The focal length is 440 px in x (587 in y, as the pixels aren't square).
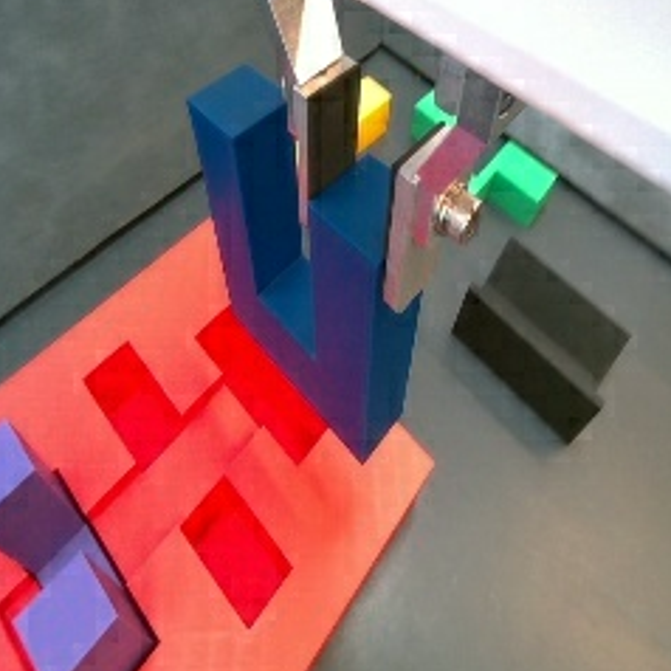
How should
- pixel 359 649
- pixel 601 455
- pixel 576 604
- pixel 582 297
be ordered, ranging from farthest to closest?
1. pixel 582 297
2. pixel 601 455
3. pixel 576 604
4. pixel 359 649

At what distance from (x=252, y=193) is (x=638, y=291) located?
427mm

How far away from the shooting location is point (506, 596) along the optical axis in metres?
0.31

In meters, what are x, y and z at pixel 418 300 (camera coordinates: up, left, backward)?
(0.011, -0.033, -0.175)

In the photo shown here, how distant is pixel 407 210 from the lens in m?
0.12

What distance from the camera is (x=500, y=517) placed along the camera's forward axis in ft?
1.08

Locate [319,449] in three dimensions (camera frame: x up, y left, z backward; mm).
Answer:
(-55, 10, -284)

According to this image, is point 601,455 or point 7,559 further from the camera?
point 601,455

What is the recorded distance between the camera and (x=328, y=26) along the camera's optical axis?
0.442 feet

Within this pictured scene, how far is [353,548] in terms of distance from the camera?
259mm

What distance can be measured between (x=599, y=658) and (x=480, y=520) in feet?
0.32

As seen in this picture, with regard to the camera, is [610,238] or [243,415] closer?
[243,415]

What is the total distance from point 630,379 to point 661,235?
154 millimetres

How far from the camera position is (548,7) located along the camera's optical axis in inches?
2.55

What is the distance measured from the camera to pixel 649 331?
1.389 feet

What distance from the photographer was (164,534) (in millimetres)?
262

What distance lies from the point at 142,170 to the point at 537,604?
0.43 metres

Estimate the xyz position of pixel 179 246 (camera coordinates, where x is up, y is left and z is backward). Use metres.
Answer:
(0.052, 0.123, -0.345)

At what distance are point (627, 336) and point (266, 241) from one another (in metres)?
0.32

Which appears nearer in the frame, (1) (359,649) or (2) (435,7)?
(2) (435,7)

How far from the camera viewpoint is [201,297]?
0.33m

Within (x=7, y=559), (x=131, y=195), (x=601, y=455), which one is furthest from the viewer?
(x=131, y=195)

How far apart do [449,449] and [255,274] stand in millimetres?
207
